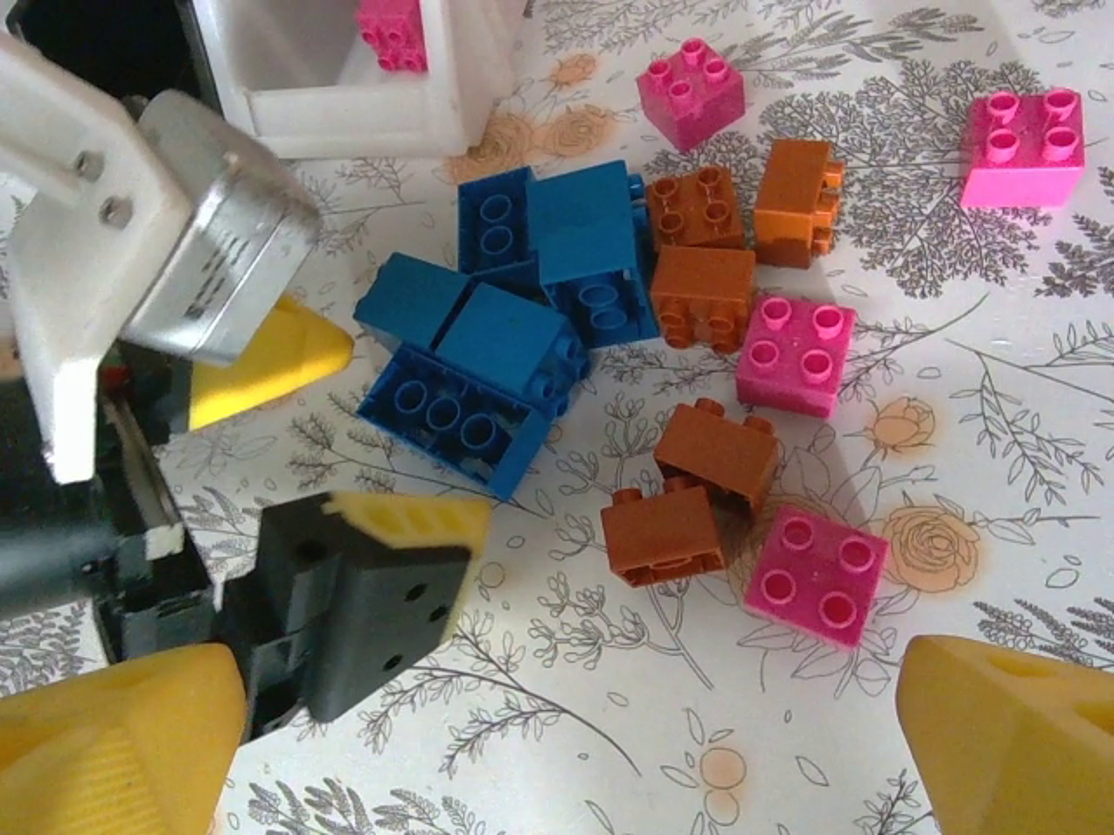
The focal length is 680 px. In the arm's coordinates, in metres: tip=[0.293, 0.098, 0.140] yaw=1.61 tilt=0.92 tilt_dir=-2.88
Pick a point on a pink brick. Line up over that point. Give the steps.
Pink brick: at (1022, 140)
Where the gripper would land: (688, 708)
Gap right in the image ≈ 0.130 m
Gap up in the image ≈ 0.166 m
Image right, in the arm's axes = (cos(yaw), sin(yaw)) = (cos(1.61), sin(1.61)) = (-0.039, 0.999)
Image up, in the arm's axes = (-sin(yaw), cos(yaw)) = (-0.999, -0.039)
Move = gap right × image right + gap up × image up = 0.130 × (-0.039, 0.999) + 0.166 × (-0.999, -0.039) = (-0.171, 0.123) m
Target = tip + move = (0.293, 0.098) + (-0.171, 0.123) = (0.122, 0.221) m
Length of the move = √((-0.171)² + 0.123²) = 0.211 m
Lined up before moving (within 0.02 m)? 0.211 ≥ 0.02, so no
